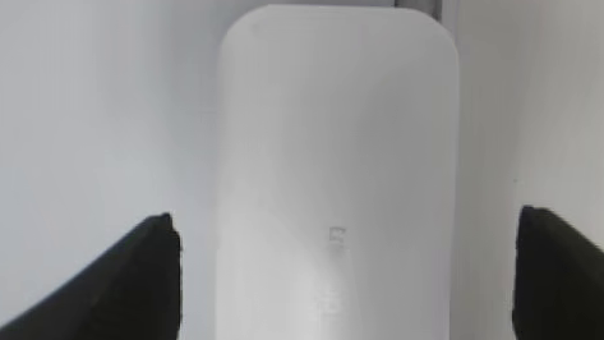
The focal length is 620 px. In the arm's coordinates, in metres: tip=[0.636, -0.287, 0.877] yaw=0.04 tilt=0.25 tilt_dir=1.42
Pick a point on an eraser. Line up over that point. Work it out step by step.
Eraser: at (339, 174)
Spot straight below the gripper: (335, 190)
Gap right in the image ≈ 0.001 m
Gap up in the image ≈ 0.004 m
Image right, in the arm's axes = (cos(yaw), sin(yaw)) = (cos(0.04), sin(0.04)) = (0.999, 0.040)
Image up, in the arm's axes = (-sin(yaw), cos(yaw)) = (-0.040, 0.999)
Move = gap right * image right + gap up * image up = 0.001 * (0.999, 0.040) + 0.004 * (-0.040, 0.999) = (0.001, 0.004) m
Target = tip + move = (0.636, -0.287) + (0.001, 0.004) = (0.637, -0.283) m
Length of the move = sqrt(0.001^2 + 0.004^2) = 0.004 m
Already lined up (within 0.02 m)? 0.004 < 0.02, so yes
